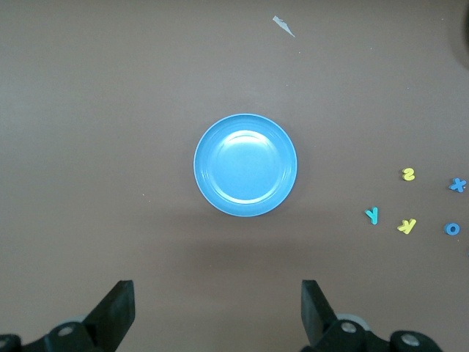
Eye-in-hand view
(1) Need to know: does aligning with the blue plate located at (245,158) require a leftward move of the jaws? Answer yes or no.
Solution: no
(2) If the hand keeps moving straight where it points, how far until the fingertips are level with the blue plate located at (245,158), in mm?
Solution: ~403 mm
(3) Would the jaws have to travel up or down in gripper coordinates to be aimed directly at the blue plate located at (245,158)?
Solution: up
